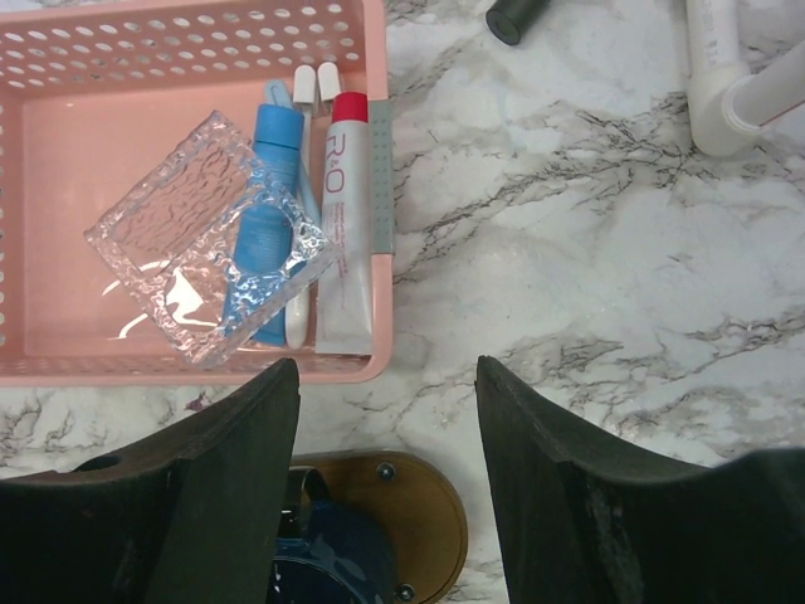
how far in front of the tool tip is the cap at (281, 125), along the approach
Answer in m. 0.191
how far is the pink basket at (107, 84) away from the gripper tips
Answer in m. 0.331
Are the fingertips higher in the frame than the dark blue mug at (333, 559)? yes
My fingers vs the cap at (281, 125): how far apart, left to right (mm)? 68 to the left
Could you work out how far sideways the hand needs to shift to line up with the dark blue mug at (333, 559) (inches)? 1.1 to the left
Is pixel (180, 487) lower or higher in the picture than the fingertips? lower
